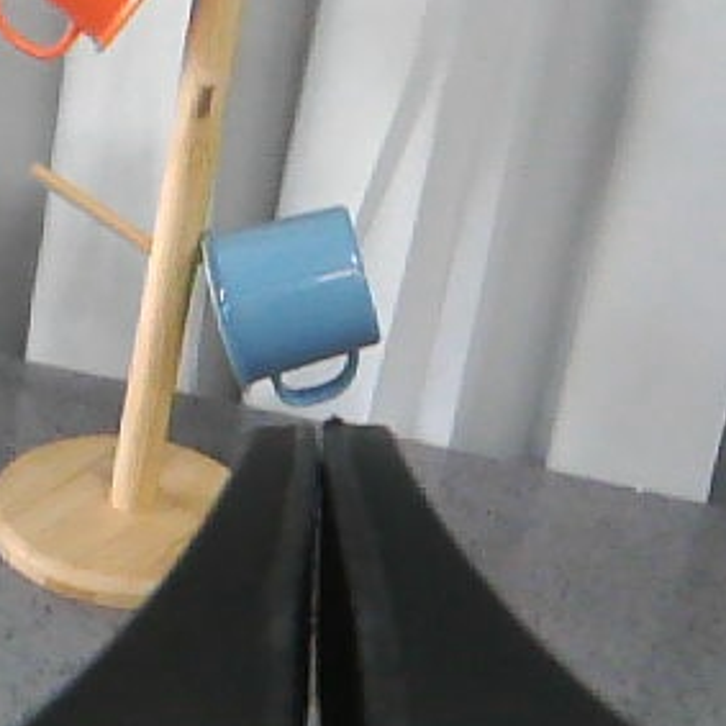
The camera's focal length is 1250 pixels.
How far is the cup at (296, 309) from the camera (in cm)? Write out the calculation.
Actual span ≈ 6.6 cm
Edges: (223, 328), (369, 291)
Apparent span = sqrt((369 - 223)^2 + (328 - 291)^2) = 151 px
Distance = focal length * actual span / apparent span = 1250 * 6.6 / 151 = 54.6 cm
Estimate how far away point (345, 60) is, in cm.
67.9
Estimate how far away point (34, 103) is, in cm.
73.5
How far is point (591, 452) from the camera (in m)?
0.736
